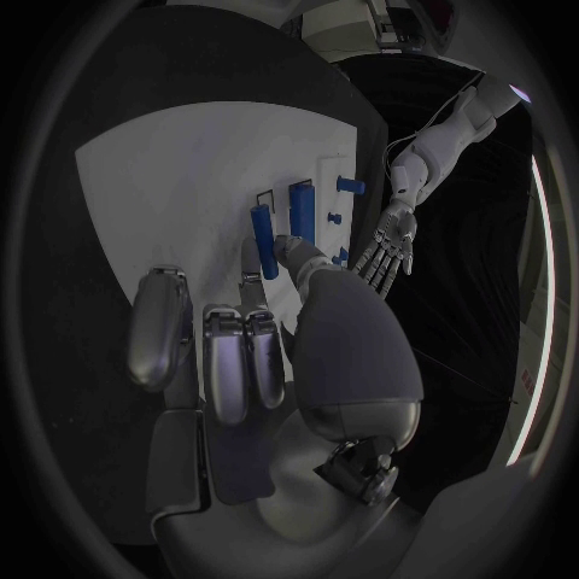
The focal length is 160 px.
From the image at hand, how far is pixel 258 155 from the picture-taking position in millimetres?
128

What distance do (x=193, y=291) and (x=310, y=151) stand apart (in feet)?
0.608

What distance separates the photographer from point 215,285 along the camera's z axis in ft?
0.445

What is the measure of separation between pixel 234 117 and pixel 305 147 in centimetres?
9.9

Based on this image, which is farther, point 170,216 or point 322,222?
point 322,222

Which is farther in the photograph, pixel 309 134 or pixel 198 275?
pixel 309 134

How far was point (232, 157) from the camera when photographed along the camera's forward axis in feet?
0.365

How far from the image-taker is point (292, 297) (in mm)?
229

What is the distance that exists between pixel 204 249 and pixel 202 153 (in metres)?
0.059

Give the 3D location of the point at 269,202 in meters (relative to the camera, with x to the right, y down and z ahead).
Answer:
(-0.015, -0.065, 0.143)

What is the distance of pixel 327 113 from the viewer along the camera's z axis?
0.180 metres

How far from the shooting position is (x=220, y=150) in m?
0.102

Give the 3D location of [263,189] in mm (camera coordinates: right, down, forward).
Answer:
(-21, -76, 145)

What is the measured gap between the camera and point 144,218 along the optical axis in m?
0.077

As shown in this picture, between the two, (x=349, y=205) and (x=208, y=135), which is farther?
(x=349, y=205)

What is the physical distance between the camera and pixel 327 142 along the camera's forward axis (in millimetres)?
197

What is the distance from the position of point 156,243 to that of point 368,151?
19.06 inches

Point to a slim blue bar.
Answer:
(261, 239)
